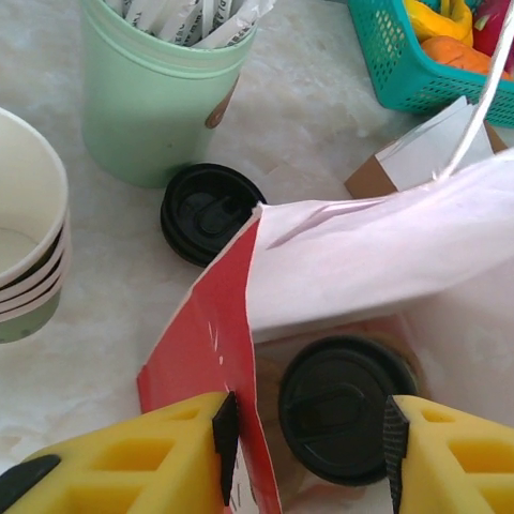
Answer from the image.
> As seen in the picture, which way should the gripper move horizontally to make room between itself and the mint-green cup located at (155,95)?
right
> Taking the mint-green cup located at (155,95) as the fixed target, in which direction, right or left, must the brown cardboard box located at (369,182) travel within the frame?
left
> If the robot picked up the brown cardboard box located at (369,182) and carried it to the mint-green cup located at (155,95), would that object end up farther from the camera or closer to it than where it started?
closer
